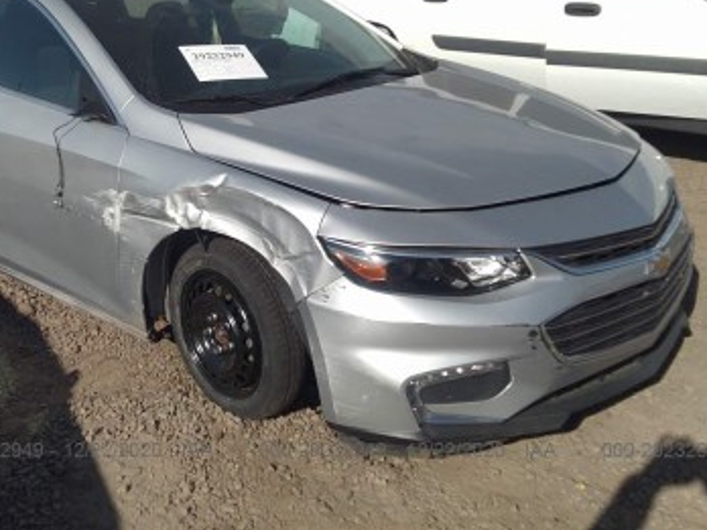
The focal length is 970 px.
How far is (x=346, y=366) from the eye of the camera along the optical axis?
9.42 ft

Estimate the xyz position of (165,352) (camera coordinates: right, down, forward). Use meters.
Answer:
(-0.76, 0.35, 3.86)

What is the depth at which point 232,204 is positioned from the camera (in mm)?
3031

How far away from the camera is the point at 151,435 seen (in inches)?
130

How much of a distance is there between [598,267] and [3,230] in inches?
90.6

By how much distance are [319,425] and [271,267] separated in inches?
27.0

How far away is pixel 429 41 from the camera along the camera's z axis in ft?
21.3

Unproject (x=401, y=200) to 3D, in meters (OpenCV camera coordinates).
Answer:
(0.14, -0.19, 2.91)

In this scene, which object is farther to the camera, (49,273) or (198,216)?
(49,273)

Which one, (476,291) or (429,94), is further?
(429,94)

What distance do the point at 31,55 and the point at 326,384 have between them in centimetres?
186

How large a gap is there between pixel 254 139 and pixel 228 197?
257 mm

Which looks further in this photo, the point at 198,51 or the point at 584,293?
the point at 198,51

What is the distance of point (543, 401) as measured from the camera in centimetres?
296

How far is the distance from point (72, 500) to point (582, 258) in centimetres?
171

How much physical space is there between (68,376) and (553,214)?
193 centimetres

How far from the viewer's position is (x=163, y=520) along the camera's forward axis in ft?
9.53

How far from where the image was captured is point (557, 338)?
292cm

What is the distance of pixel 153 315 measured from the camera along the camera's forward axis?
343 cm

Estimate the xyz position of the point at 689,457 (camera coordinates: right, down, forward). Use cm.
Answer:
(106, 61, 328)

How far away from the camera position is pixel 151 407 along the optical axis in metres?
3.47
